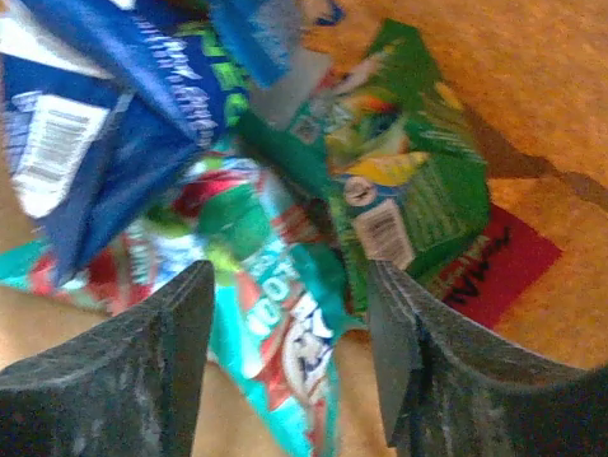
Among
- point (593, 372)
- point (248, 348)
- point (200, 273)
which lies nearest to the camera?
point (593, 372)

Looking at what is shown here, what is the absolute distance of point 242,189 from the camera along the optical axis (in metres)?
0.216

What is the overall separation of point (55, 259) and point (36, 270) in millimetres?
23

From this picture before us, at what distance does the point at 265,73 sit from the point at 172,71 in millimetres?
43

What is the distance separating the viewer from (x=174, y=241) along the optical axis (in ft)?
0.636

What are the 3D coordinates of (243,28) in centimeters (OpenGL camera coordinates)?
(-2.2, 7.3, -18.0)

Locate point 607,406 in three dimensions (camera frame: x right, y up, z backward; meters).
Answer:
(0.022, -0.013, -0.036)

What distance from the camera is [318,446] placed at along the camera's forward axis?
20.0 centimetres

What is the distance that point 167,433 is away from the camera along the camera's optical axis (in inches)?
3.77

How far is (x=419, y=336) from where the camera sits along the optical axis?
0.089m

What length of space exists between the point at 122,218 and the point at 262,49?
8.2 cm

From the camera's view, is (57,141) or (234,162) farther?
(234,162)

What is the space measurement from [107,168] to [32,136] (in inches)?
1.12

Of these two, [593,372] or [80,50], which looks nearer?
[593,372]

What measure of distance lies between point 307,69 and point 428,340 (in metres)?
0.210

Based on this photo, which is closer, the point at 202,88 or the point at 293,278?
the point at 202,88

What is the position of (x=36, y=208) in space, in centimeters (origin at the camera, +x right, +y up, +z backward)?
(-8.6, 0.7, -16.1)

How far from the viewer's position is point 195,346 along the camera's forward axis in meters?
0.119

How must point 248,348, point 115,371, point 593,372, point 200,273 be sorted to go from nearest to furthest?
point 593,372
point 115,371
point 200,273
point 248,348

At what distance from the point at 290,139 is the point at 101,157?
0.127 m

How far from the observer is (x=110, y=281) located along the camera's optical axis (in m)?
0.187

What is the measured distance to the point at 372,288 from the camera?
13.1cm

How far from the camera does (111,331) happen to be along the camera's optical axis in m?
0.092
